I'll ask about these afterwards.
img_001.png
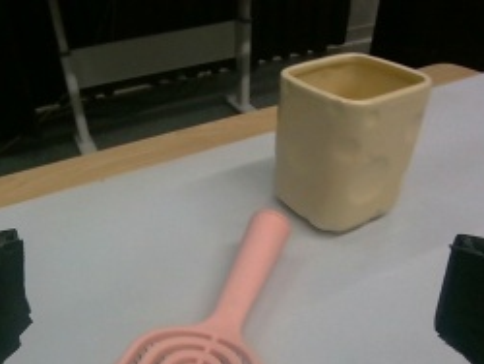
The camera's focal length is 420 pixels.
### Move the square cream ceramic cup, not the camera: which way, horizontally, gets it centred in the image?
left

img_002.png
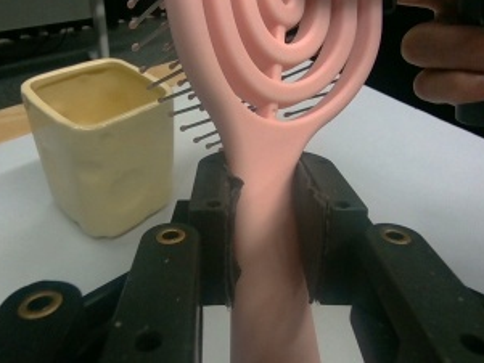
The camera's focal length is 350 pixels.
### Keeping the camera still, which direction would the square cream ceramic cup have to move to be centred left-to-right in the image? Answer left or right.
right

